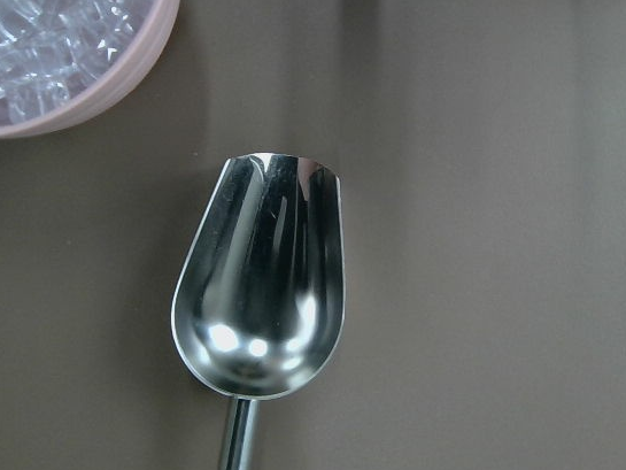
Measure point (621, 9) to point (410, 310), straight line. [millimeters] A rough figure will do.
Estimated: 240 mm.
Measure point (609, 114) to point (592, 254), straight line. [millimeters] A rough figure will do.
Estimated: 92 mm.
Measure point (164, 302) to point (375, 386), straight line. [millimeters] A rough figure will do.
Estimated: 146 mm.
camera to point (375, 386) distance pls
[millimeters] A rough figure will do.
Maybe 342 mm.
